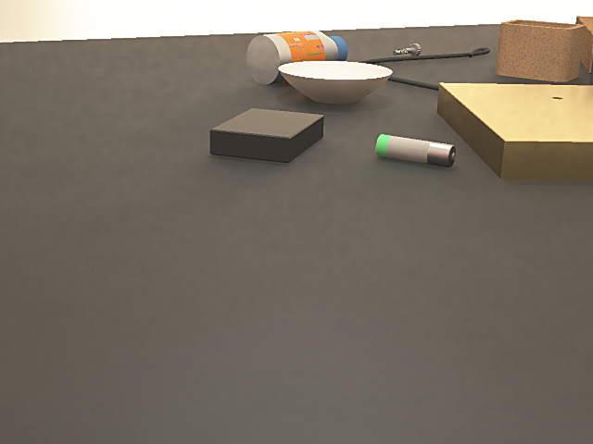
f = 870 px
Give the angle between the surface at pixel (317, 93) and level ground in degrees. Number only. 37
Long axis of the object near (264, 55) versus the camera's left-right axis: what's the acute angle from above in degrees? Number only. 45
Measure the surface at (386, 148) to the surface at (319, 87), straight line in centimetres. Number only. 16
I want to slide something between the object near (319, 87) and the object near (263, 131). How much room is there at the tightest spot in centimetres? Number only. 9
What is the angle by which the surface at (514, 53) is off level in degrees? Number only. 90
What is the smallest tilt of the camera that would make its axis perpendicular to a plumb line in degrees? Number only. 19
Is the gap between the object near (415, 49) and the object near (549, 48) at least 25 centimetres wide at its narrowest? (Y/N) N.
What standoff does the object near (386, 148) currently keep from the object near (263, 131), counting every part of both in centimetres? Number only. 5
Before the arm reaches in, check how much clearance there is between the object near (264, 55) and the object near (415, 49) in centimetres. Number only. 13
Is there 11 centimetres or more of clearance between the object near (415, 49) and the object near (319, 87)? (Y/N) Y.
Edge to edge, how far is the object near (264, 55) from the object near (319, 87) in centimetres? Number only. 2
